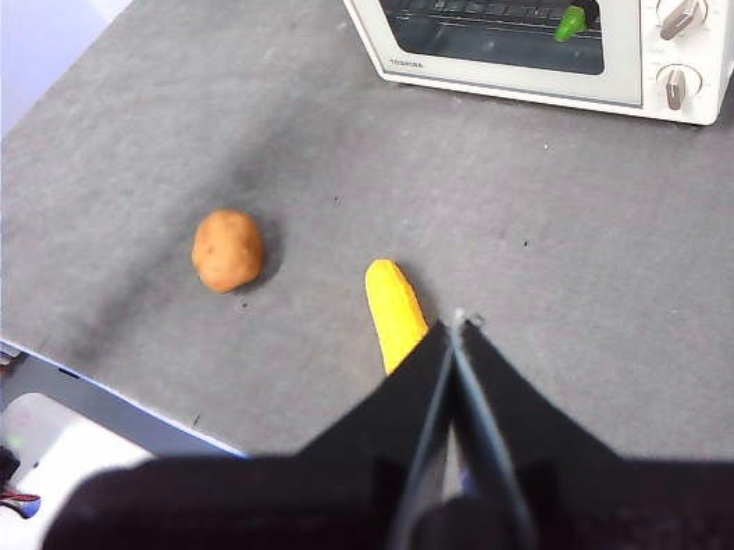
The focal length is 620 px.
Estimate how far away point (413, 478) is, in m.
0.080
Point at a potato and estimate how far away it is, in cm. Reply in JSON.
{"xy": [227, 252], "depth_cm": 58.7}
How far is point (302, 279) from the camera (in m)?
0.611
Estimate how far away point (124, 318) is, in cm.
63.9
